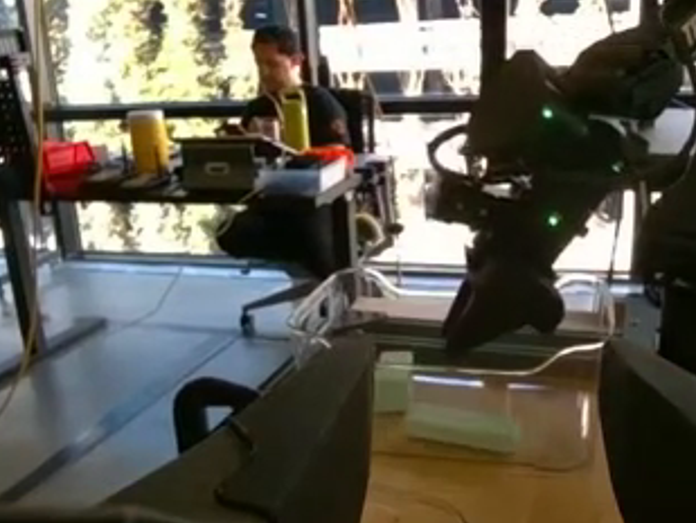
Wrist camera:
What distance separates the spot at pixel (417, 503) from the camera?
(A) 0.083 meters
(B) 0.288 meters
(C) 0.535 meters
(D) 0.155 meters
(C) 0.535 meters
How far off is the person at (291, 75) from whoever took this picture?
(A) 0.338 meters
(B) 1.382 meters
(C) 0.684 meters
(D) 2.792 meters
(D) 2.792 meters
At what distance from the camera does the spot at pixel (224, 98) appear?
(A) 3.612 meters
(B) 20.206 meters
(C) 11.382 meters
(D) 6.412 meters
(A) 3.612 meters
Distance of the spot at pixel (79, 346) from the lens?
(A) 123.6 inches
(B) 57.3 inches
(A) 123.6 inches
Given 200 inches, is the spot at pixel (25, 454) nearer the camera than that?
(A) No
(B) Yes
(B) Yes
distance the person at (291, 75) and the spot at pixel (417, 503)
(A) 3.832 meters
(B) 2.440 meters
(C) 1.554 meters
(B) 2.440 meters
